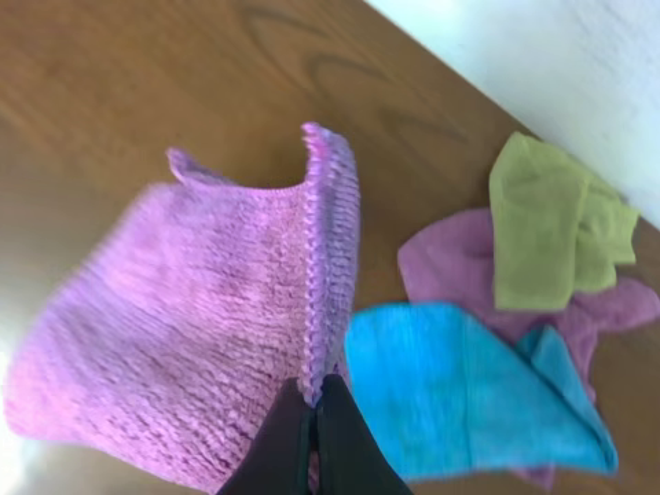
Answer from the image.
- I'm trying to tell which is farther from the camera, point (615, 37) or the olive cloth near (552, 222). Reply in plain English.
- Ranking point (615, 37) and the olive cloth near (552, 222) by depth, the farther comes out as the olive cloth near (552, 222).
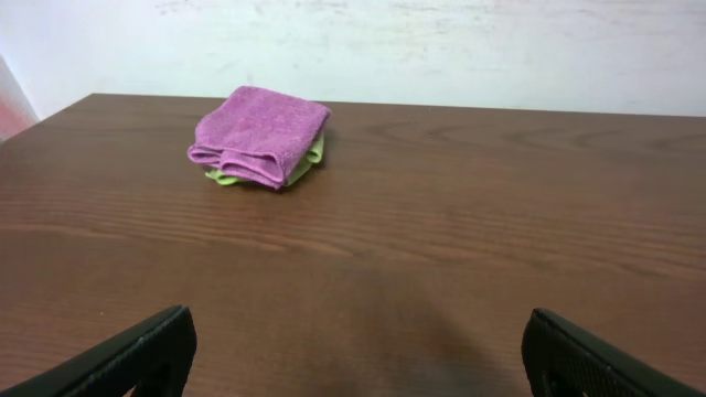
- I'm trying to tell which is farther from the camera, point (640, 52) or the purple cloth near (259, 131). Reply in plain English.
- Ranking point (640, 52) and the purple cloth near (259, 131) by depth, the farther comes out as point (640, 52).
